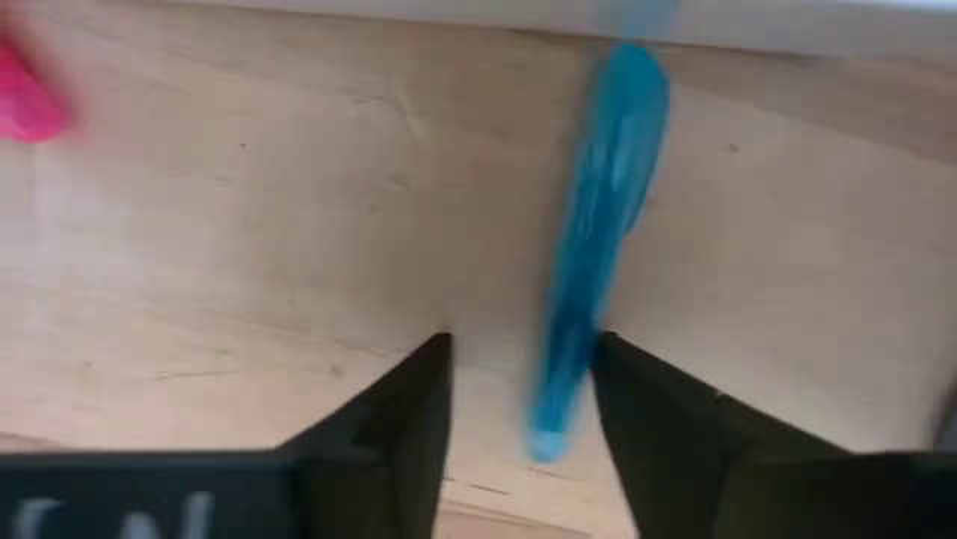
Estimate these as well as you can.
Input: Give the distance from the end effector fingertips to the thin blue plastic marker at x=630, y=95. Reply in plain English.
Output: Around 5.9 cm to the thin blue plastic marker at x=630, y=95.
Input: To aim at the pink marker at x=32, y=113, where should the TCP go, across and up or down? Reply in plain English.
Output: Approximately 9.2 cm to the left and 5.3 cm up.
